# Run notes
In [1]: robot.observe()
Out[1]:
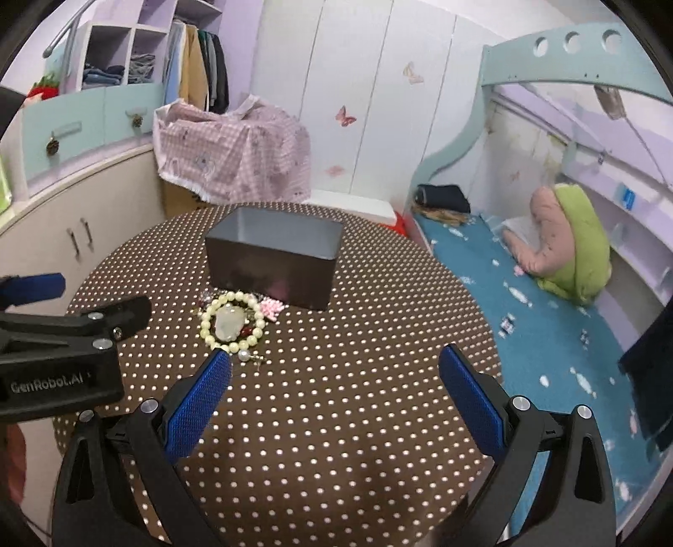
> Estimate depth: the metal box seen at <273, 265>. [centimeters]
Roughly 26.4 cm
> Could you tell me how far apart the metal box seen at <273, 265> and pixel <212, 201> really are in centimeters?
Roughly 78.7 cm
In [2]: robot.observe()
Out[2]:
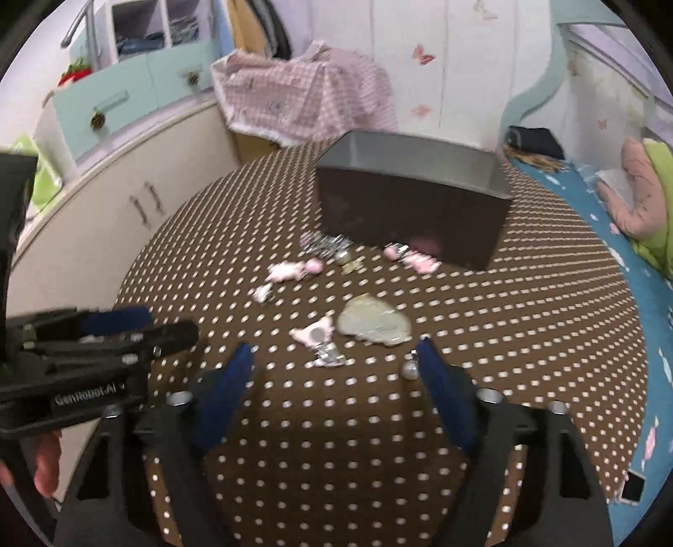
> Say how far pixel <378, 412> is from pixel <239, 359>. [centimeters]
Roughly 8.1 cm
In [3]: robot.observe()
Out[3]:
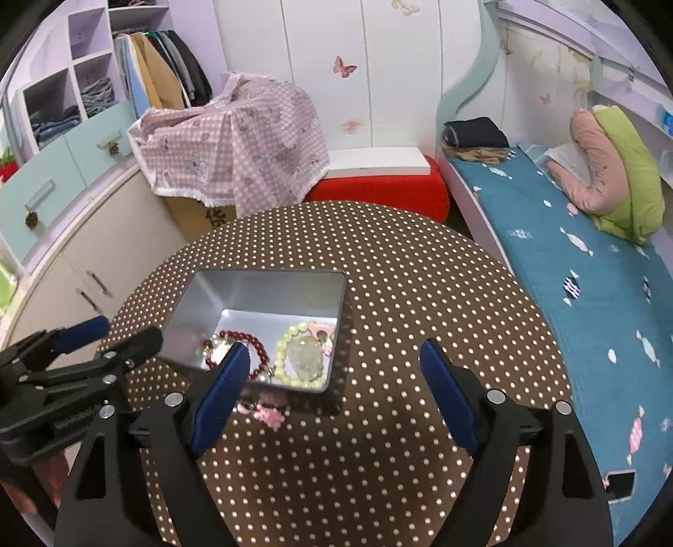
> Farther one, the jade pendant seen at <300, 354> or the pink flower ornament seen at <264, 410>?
The jade pendant
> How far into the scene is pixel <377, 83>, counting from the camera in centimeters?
Roughly 110.2 cm
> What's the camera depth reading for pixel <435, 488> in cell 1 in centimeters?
Roughly 14.2 cm
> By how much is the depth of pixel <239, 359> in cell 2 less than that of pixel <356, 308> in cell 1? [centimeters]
20.9 cm
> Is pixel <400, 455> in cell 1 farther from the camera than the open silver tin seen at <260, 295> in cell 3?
No
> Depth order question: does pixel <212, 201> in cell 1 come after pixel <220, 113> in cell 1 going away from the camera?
No
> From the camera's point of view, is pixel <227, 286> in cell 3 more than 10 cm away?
Yes
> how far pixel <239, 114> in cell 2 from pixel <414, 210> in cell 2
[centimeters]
Roughly 96.0 cm
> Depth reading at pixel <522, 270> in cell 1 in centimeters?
Roughly 115.1 cm
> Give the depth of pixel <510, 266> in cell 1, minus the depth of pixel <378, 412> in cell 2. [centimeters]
101.9 cm
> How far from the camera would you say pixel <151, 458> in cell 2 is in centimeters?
Roughly 10.6 cm
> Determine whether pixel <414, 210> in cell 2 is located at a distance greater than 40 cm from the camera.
No
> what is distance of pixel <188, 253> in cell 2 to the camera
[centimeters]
Roughly 23.2 cm
